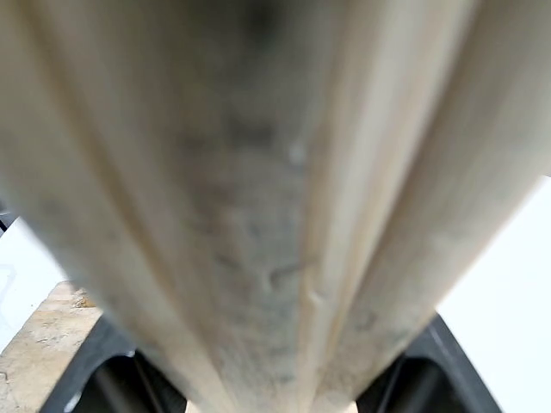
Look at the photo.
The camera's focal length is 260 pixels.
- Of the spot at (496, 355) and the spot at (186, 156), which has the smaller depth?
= spot at (186, 156)
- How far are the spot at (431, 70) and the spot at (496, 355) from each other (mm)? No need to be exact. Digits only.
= 187
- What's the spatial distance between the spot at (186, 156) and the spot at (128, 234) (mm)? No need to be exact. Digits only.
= 19
